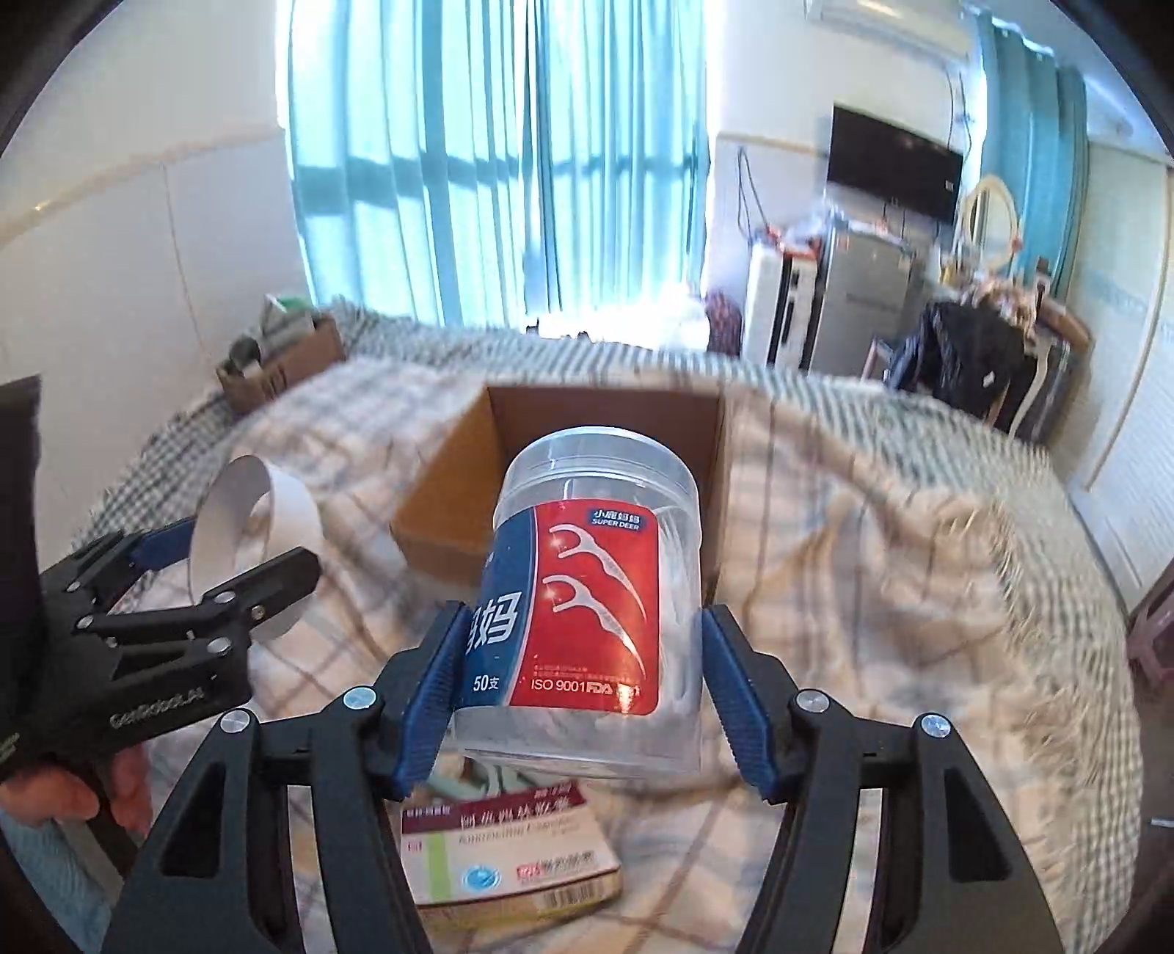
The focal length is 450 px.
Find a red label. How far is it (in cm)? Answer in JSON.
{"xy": [593, 641], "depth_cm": 8.8}
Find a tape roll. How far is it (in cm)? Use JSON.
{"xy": [250, 478], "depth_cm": 16.9}
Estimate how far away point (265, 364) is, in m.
0.578
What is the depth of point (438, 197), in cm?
131.4
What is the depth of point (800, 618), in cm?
31.2
